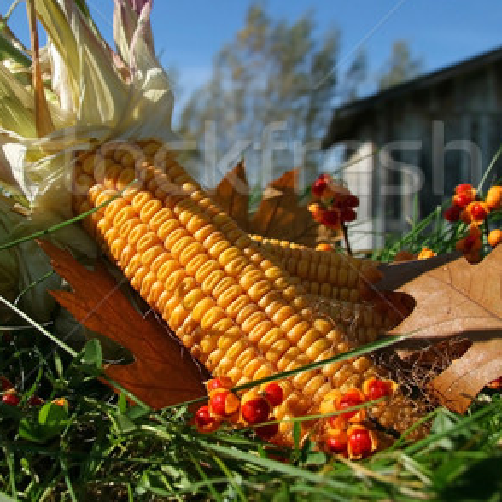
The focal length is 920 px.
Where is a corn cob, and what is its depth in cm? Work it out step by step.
Position in the image: (212, 279)
Endpoints: (79, 156), (400, 422)
Size in pixels = √((400 − 79)² + (422 − 156)²) = 417 px
True size ≈ 18.3 cm
Depth = focal length × true size / size in pixels = 920 × 18.3 / 417 = 40.4 cm
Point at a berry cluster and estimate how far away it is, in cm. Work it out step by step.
Position in the image: (268, 426)
Endpoints: (200, 407), (367, 419)
Size in pixels = √((367 − 200)² + (419 − 407)²) = 167 px
True size ≈ 6.1 cm
Depth = focal length × true size / size in pixels = 920 × 6.1 / 167 = 33.6 cm
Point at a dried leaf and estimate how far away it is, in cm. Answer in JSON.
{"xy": [497, 318], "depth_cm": 36.1}
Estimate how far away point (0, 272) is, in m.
0.449
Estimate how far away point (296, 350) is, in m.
0.376
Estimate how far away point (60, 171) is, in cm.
45.1
